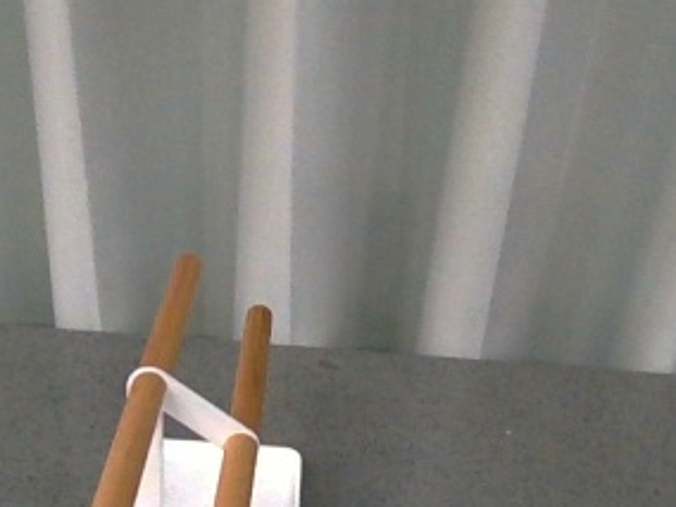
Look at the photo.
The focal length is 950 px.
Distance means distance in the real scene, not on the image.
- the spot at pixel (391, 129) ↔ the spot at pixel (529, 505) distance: 26.0 cm
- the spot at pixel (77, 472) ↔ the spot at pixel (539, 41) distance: 37.9 cm
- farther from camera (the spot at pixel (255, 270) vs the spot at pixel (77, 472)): The spot at pixel (255, 270)
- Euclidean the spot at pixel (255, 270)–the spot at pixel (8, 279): 18.9 cm
